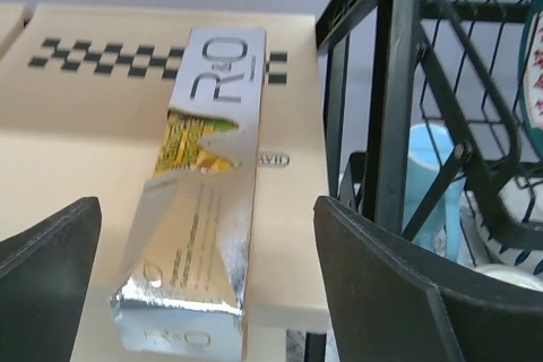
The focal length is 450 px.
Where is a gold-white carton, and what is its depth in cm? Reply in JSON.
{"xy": [180, 301], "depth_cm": 14.7}
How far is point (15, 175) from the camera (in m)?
0.243
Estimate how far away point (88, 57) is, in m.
0.324
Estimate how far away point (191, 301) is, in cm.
14.7
